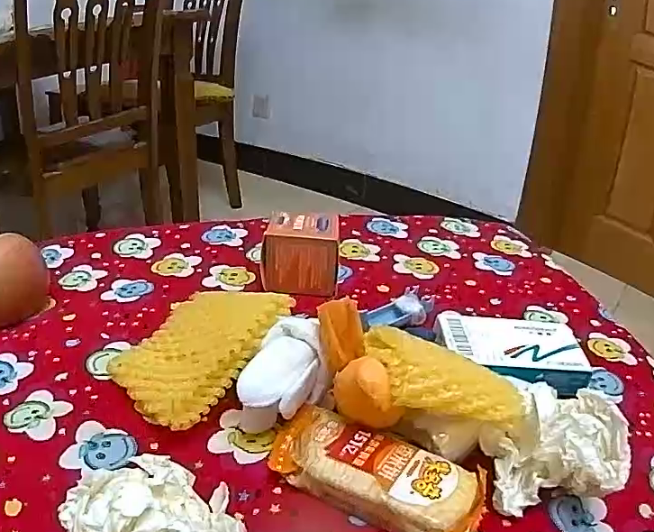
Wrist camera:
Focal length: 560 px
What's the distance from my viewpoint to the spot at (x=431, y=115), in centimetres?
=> ~182.2 cm
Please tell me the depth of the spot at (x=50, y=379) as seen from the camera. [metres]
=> ~0.283 m
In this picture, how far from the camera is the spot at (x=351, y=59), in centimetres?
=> ~191.9 cm
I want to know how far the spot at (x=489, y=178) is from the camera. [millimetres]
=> ~1774 mm
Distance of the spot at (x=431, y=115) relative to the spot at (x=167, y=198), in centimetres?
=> ~90.9 cm
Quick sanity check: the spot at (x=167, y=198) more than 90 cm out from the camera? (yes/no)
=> yes
